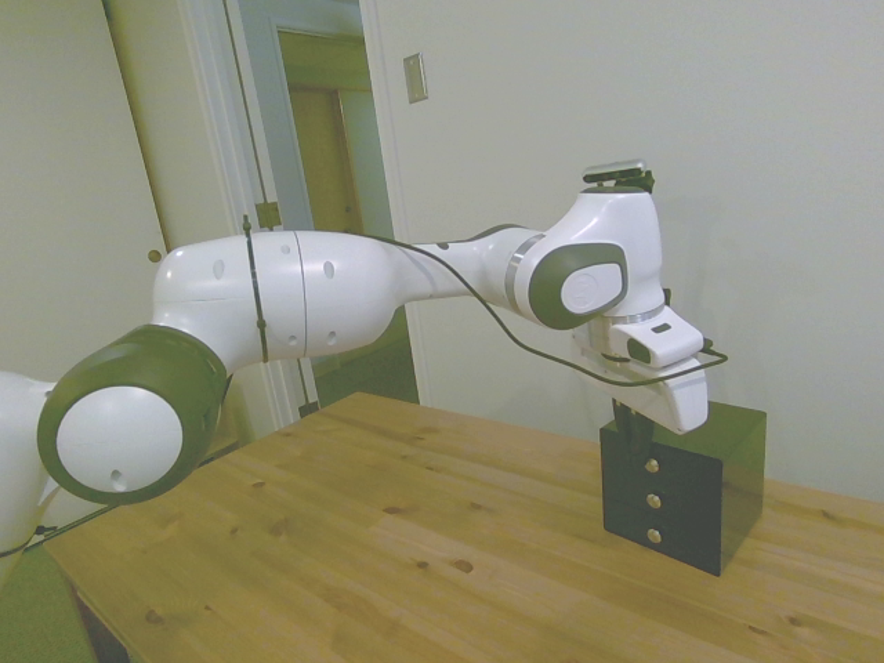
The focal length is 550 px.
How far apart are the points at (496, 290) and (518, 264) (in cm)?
5.4
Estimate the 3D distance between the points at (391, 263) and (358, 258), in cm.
4.5
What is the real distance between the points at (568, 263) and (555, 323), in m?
0.061
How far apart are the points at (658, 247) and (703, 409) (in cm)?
17.2
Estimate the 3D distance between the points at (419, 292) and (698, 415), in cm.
31.3
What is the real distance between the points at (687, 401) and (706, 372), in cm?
3.7
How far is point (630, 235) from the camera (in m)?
0.542
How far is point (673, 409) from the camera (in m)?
0.563
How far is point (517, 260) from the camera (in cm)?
54.7
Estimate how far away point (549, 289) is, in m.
0.514
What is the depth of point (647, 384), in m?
0.594
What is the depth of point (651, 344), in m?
0.551
